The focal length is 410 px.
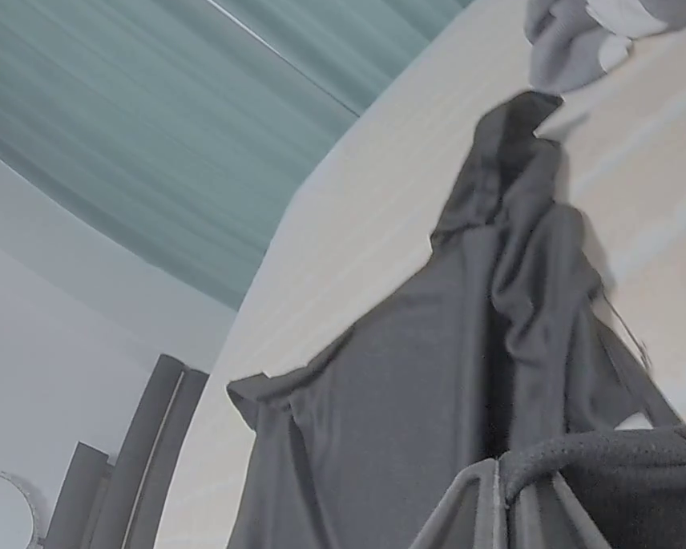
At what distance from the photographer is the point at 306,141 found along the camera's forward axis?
5.905 ft

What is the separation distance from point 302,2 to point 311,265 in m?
1.159

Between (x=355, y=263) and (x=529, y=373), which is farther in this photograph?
(x=355, y=263)

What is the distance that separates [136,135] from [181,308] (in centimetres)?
106.1

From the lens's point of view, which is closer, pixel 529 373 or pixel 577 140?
pixel 529 373

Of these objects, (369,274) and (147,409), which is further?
(147,409)

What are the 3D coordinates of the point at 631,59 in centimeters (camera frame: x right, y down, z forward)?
(20.7, -16.7, 23.5)

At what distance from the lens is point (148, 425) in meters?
2.211

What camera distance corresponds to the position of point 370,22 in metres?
1.377

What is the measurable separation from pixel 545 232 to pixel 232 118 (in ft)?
5.936

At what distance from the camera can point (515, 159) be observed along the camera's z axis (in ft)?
0.861

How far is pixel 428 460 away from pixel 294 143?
5.717 ft

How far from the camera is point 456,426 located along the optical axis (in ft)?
0.711

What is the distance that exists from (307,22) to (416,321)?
4.859 ft

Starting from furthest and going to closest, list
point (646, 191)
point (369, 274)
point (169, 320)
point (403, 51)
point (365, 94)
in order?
point (169, 320), point (365, 94), point (403, 51), point (369, 274), point (646, 191)

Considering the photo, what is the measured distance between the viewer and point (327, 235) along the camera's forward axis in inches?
29.59

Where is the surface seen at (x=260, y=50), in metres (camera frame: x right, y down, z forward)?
(-0.367, -0.847, 1.550)

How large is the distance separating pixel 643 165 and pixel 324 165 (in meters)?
1.269

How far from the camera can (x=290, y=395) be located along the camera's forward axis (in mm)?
463

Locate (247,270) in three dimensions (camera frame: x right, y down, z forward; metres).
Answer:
(-0.557, -0.020, 2.503)

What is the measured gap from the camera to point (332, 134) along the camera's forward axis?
174.3 cm

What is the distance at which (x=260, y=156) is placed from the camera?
6.251ft

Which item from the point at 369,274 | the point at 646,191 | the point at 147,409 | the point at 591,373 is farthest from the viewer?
the point at 147,409
